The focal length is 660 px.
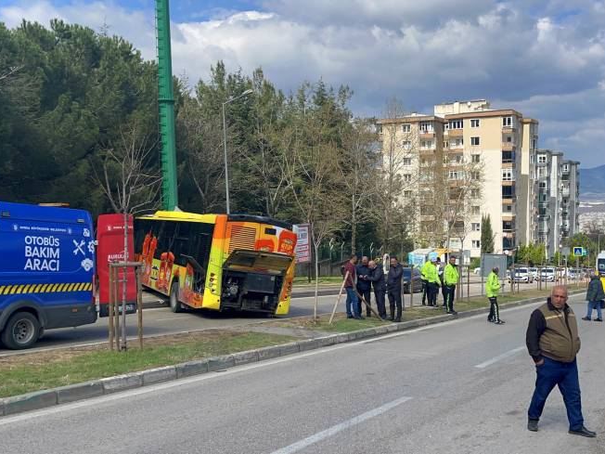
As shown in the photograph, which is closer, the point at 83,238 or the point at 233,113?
the point at 83,238

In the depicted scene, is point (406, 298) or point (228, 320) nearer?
point (228, 320)

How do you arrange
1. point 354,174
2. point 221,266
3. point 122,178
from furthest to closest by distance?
point 354,174, point 122,178, point 221,266

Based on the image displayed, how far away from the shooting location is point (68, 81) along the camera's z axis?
31787 millimetres

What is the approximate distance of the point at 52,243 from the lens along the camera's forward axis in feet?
42.8

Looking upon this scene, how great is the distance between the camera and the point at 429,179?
50976mm

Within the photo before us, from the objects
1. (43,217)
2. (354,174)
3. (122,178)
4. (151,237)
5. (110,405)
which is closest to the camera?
(110,405)

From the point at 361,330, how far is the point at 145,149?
21.2 meters

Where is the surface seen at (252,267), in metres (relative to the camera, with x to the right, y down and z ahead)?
(-1.40, 1.15, 18.65)

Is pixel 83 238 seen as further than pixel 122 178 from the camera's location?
No

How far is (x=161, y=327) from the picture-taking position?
16.7m

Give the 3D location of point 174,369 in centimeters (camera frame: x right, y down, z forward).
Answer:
(-199, 222, 1039)

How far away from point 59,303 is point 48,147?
1632cm

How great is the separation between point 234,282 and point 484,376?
925 cm

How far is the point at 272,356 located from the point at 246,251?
588 centimetres

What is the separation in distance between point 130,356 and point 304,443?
5.15 m

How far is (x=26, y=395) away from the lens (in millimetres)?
8269

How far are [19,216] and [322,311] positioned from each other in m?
12.1

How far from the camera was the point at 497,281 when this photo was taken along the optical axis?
2069 cm

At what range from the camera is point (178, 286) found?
2003 cm

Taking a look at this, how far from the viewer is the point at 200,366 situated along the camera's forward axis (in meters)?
10.9

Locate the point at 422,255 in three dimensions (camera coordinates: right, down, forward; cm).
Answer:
(965, 231, 5264)

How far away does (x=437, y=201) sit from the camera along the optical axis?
4915cm
